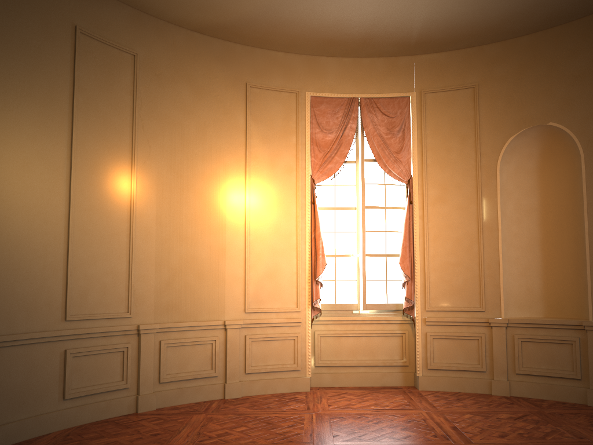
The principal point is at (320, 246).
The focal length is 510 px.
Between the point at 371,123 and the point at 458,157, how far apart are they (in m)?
1.19

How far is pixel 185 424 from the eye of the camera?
15.7 ft

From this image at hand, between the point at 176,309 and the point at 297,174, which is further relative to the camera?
the point at 297,174

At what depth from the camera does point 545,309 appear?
6243mm

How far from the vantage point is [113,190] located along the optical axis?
5.21m

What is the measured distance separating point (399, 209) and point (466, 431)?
10.2 feet

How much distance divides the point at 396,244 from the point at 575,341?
2352 mm

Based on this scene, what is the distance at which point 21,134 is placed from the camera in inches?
173

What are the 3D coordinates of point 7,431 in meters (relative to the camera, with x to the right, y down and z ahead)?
(-2.52, 1.49, 4.15)

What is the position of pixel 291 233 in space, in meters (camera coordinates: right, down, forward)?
(-0.36, -0.15, 6.40)

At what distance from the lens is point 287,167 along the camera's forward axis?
6454mm

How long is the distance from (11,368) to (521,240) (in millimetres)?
5563

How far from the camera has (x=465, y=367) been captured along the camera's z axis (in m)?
6.18

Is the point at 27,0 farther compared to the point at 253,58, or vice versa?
the point at 253,58

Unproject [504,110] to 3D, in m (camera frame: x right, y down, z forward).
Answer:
(2.23, -1.65, 6.23)

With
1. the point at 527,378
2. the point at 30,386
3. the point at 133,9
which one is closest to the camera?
the point at 30,386

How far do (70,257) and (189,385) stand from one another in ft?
6.29

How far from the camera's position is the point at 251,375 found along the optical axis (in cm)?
608

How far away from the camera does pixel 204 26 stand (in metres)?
5.91

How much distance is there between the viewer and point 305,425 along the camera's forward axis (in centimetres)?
473

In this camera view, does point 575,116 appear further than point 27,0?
Yes

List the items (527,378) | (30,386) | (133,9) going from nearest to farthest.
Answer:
(30,386)
(133,9)
(527,378)

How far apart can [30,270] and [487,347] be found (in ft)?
16.1
